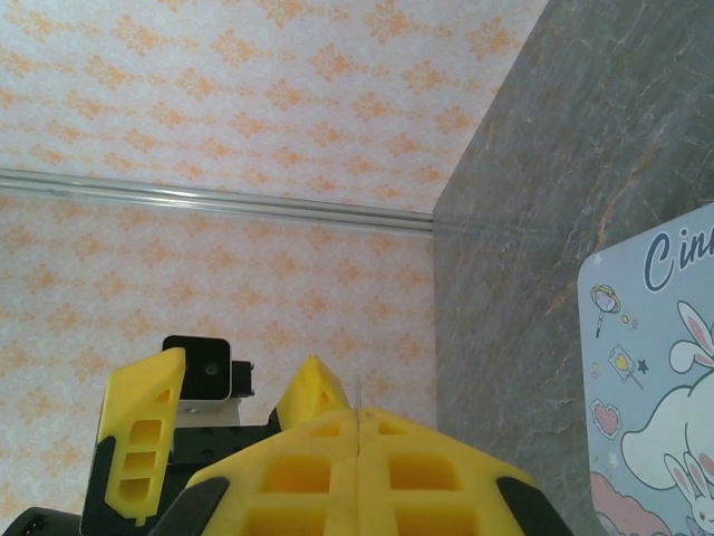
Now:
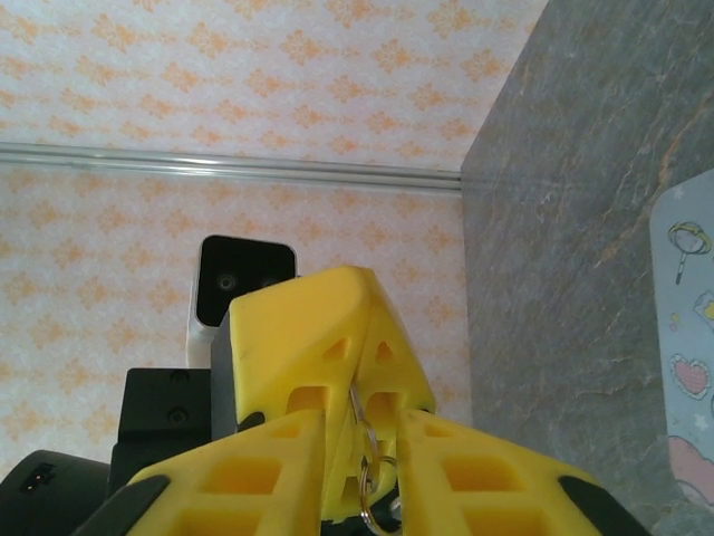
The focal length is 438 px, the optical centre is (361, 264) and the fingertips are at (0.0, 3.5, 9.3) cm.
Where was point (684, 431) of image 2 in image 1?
[602, 468]
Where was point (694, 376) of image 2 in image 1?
[609, 419]
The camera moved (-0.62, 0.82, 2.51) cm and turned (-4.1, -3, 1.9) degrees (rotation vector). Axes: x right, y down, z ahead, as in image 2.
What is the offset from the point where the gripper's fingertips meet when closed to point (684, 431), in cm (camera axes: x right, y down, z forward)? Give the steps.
Match in image 1: (602, 468)
Lens distortion: small
With the camera's turn undone = (602, 468) rotated by (4.1, 3, -1.9) degrees = (631, 428)
Shift in x = 631 - 684 = -53 px
Pixels from centre = 631 - 361 = 270 px
Depth = (focal length · move right - pixels from centre · move ahead) / shift = (438 · (-0.62) - 270 · 2.51) / (-53) = (-271.56 - 677.7) / (-53) = -949.26 / (-53) = 17.9 cm
Right of the camera ≈ 13.4 cm
Down from the camera ≈ 6.9 cm
From the fingertips = (right, down, depth) - fingertips = (13.4, 6.9, 17.9) - (0.0, 3.5, 9.3) = (13.4, 3.4, 8.6) cm
Between the fingers? no
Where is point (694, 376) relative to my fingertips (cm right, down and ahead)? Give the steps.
Match in image 1: (609, 419)
Lens distortion: small
With the camera's turn undone = (609, 419) rotated by (4.1, 3, -1.9) degrees = (639, 380)
Shift in x = 639 - 694 = -55 px
Pixels from centre = 639 - 361 = 278 px
Depth = (focal length · move right - pixels from centre · move ahead) / shift = (438 · (-0.62) - 278 · 2.51) / (-55) = (-271.56 - 697.78) / (-55) = -969.34 / (-55) = 17.6 cm
Right of the camera ≈ 13.6 cm
Down from the camera ≈ 4.6 cm
From the fingertips = (right, down, depth) - fingertips = (13.6, 4.6, 17.6) - (0.0, 3.5, 9.3) = (13.6, 1.1, 8.3) cm
Between the fingers? no
